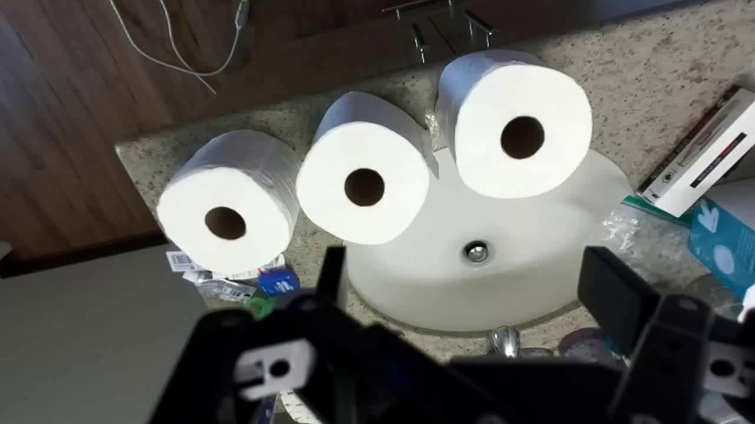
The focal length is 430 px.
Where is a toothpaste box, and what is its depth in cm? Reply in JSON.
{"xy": [722, 236], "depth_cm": 54.0}
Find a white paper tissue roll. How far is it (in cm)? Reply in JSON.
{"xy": [229, 205], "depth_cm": 44.3}
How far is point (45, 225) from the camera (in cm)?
164.3
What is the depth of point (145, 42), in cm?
131.1
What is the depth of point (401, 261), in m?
0.661
